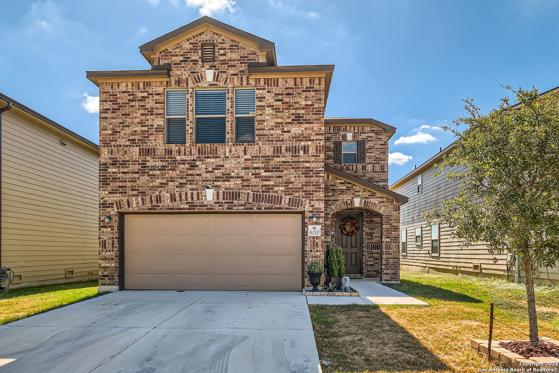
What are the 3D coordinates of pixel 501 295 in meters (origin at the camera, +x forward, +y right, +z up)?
(9.44, 5.46, -2.68)

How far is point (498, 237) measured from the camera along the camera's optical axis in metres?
4.75

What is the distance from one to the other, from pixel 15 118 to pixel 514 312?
13.6 m

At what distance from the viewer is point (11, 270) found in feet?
35.1

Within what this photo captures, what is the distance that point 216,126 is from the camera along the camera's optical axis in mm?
10023

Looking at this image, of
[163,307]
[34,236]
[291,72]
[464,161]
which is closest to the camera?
[464,161]

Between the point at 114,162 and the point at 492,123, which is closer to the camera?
the point at 492,123

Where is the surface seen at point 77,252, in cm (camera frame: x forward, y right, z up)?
(1416, -745, -245)

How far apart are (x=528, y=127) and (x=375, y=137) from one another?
934 cm

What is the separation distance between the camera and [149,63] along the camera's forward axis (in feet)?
34.7

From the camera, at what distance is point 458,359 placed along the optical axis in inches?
184

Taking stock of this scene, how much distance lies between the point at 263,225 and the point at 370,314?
371cm

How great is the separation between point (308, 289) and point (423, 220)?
37.0 feet

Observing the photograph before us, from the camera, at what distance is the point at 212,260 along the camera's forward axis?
9875mm

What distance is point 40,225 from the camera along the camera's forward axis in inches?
481

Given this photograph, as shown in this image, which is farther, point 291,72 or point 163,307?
point 291,72

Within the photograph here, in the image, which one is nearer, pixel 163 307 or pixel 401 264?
pixel 163 307

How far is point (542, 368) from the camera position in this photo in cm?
397

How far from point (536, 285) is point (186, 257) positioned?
974cm

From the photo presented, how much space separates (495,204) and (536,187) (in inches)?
19.2

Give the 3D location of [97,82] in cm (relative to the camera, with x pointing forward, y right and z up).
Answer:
(1027, -487, 280)

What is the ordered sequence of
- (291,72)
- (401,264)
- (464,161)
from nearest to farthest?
(464,161)
(291,72)
(401,264)

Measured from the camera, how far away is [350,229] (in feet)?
42.6
